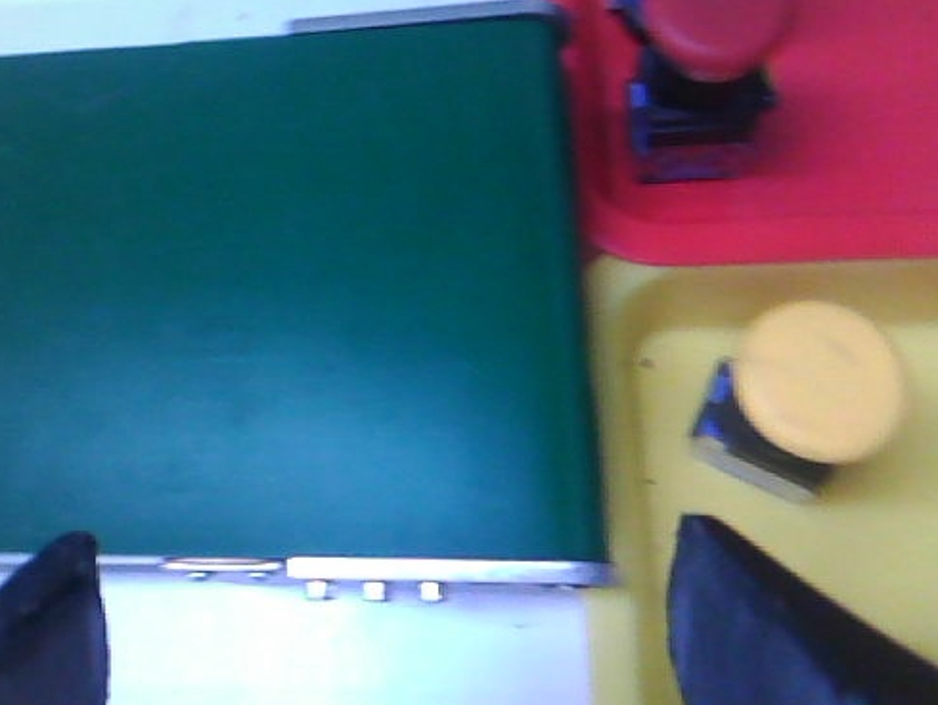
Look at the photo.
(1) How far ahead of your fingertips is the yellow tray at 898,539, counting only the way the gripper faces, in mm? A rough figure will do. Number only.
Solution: 142
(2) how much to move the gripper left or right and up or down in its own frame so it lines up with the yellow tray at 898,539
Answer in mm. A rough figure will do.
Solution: right: 146 / down: 80
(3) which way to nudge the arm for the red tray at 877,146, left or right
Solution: right
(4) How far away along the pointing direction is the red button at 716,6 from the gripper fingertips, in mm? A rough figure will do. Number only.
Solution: 167
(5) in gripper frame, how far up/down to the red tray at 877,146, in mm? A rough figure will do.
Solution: up: 21
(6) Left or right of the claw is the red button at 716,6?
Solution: right
